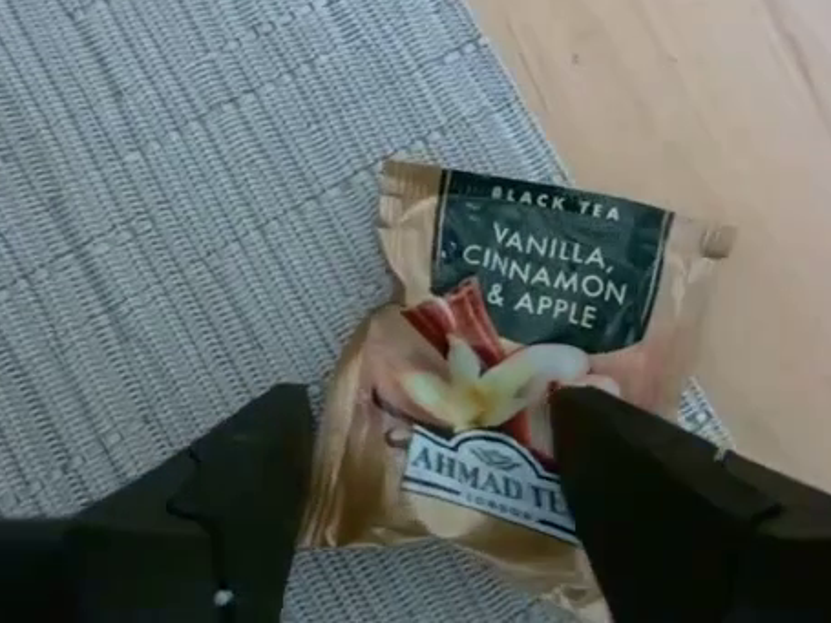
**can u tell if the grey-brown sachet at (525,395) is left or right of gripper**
Right.

